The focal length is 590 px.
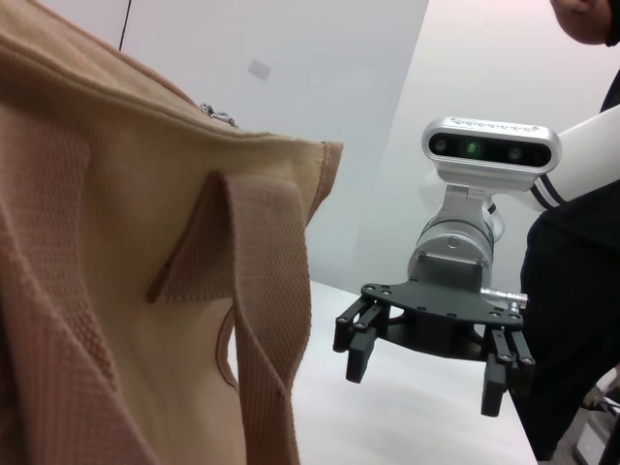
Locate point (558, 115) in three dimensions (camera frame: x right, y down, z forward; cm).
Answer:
(66.0, -31.0, 154.4)

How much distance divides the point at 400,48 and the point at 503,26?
30.56 inches

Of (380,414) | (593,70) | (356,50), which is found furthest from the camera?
(593,70)

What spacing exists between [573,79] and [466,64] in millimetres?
274

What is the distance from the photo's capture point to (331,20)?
86.6cm

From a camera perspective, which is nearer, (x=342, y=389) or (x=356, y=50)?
(x=342, y=389)

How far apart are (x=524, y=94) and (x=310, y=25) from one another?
87.9cm

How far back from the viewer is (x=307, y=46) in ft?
2.869

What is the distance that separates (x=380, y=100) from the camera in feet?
2.909

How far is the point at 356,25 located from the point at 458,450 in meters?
0.613

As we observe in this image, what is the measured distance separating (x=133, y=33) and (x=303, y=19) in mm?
252

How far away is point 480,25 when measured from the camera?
1511mm

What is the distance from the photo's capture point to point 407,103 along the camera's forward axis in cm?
156.0

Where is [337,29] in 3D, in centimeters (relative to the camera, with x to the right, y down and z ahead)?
(5.0, -30.1, 86.8)

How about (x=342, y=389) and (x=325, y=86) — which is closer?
(x=342, y=389)

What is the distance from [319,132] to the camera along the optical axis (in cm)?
90.0

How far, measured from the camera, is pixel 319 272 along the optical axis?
37.37 inches

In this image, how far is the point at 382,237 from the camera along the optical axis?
5.142 ft

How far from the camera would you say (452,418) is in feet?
1.826

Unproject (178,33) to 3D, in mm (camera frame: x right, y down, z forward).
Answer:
(-185, -299, 880)

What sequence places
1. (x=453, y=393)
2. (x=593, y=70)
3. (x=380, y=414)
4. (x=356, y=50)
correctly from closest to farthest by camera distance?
(x=380, y=414) < (x=453, y=393) < (x=356, y=50) < (x=593, y=70)

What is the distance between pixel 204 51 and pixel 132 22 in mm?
112

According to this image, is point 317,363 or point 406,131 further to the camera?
point 406,131
